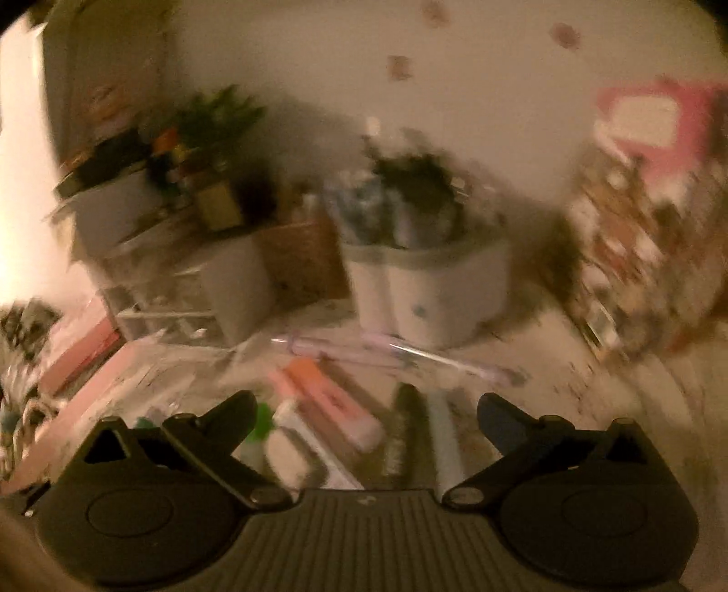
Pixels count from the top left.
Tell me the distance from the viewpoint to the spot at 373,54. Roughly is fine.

Around 28 cm.

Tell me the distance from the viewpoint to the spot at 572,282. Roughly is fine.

Around 28 cm.

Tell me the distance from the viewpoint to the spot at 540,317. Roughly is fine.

Around 28 cm.

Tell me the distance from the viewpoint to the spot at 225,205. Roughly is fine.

Around 34 cm.

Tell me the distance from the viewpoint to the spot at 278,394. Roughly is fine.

Around 27 cm.

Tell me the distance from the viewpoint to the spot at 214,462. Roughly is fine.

Around 6 cm.

